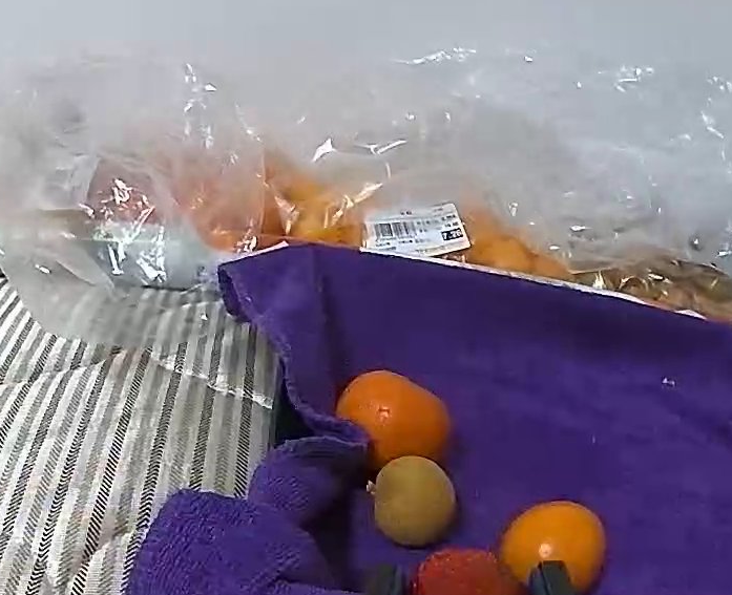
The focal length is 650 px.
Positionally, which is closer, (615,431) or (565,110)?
(615,431)

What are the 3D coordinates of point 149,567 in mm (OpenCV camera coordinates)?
(-53, 60, 136)

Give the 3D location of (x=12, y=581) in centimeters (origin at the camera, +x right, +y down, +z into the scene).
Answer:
(-11.0, 7.8, 16.0)

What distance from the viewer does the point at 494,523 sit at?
208 mm

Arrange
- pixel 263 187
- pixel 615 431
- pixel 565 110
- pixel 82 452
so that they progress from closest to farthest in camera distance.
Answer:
1. pixel 82 452
2. pixel 615 431
3. pixel 263 187
4. pixel 565 110

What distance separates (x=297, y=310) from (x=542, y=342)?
0.134m

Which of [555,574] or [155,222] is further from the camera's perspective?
[155,222]

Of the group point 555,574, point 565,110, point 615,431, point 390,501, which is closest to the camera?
point 555,574

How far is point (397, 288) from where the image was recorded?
30.8cm

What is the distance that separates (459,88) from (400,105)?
4.2 centimetres

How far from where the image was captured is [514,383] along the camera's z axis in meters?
0.292

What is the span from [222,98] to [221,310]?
0.131 meters

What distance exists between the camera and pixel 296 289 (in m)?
0.270

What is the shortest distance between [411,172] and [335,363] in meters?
0.158

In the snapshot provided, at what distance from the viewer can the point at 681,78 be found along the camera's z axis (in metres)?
0.383

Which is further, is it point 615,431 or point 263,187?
point 263,187

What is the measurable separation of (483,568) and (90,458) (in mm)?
161

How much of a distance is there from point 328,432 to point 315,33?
31.1 cm

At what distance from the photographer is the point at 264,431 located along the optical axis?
242 millimetres

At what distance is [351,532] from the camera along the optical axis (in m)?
0.192

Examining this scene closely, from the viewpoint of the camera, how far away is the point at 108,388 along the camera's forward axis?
0.819 feet

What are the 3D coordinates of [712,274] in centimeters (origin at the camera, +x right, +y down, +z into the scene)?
(24.6, -2.4, 41.7)

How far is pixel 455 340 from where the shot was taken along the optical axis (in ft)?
1.006
